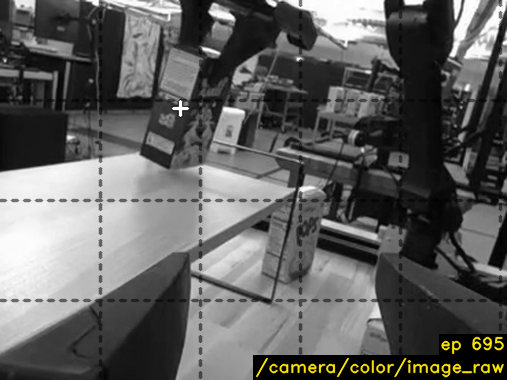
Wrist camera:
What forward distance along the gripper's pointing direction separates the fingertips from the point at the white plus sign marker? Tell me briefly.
About 34.5 centimetres along the axis.
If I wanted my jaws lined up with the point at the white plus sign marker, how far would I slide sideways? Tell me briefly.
7.9 centimetres to the left, more or less.
